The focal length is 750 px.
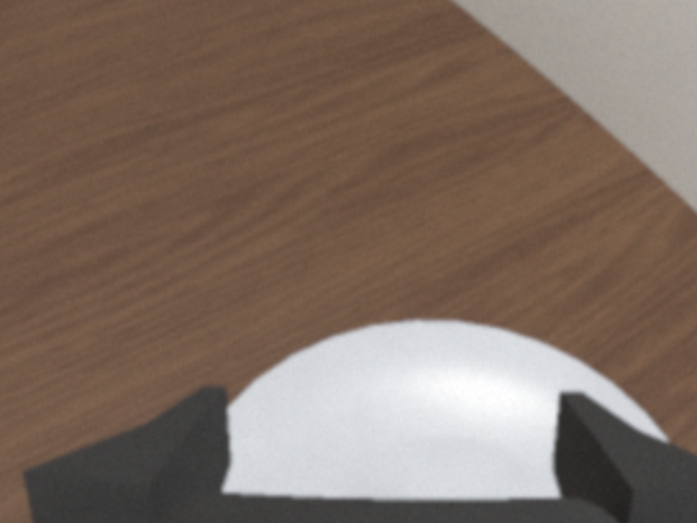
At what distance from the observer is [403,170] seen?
1.048 feet

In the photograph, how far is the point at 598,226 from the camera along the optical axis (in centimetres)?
31.3

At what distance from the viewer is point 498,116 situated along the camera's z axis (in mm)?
350

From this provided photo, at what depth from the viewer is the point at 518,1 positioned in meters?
0.77

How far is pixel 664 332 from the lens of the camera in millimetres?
281
